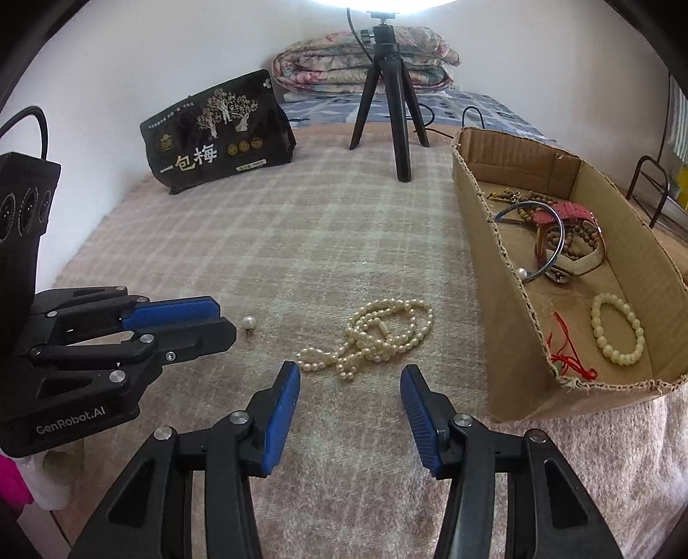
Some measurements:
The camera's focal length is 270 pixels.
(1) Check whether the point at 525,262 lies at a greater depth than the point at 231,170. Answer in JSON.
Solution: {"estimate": false}
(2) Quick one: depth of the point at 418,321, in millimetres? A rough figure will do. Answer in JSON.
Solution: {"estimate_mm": 151}
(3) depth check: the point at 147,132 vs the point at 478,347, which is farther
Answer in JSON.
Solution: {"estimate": "point at 147,132"}
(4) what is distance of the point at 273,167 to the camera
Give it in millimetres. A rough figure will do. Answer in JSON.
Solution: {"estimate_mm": 333}
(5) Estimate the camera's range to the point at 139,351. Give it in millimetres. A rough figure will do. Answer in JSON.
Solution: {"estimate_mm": 83}
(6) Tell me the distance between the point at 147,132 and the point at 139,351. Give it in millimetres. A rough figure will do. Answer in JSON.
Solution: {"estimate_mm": 411}
